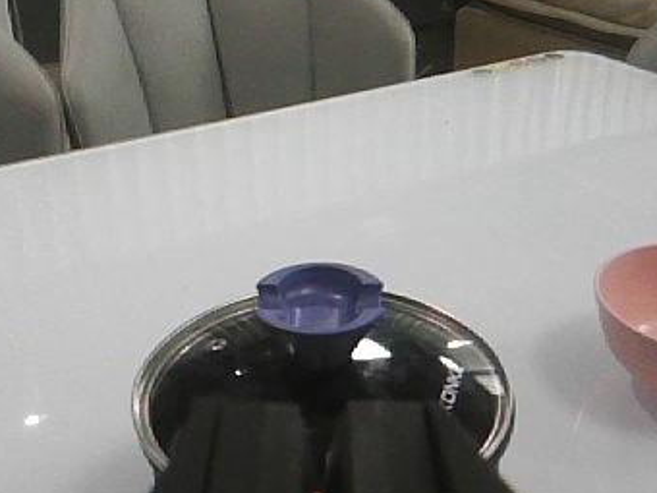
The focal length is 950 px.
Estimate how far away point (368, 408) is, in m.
0.116
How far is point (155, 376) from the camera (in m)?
0.448
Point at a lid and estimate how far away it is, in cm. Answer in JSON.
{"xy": [323, 341], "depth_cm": 39.1}
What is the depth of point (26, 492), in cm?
50.8
